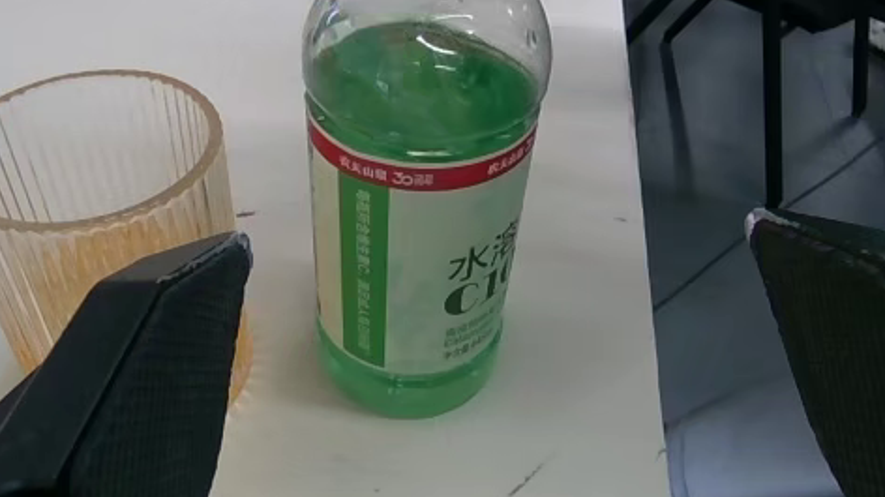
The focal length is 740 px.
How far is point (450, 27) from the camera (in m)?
0.167
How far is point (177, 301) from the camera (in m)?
0.075
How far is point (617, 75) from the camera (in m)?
0.404
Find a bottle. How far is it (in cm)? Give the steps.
Location: (426, 32)
Edge pixels: (304, 73), (548, 73)
Apparent size = 548 − 304 = 244 px
True size ≈ 6.0 cm
Distance = focal length × true size / apparent size = 740 × 6.0 / 244 = 18.2 cm
